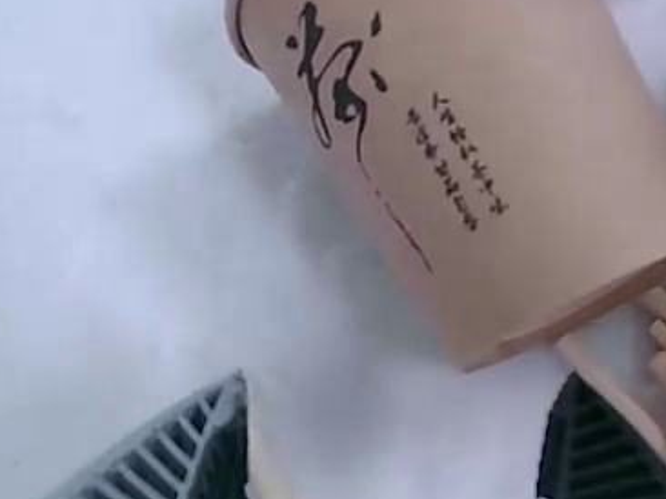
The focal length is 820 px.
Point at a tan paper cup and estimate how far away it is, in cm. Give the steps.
Position in the image: (423, 13)
Opposite edges: (326, 158), (609, 16)
Size in pixels = √((609 - 326)² + (158 - 16)²) = 317 px
Physical size ≈ 5.3 cm
Depth = focal length × physical size / size in pixels = 820 × 5.3 / 317 = 13.7 cm
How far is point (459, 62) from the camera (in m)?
0.128
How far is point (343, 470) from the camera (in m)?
0.158
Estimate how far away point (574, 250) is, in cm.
12.1
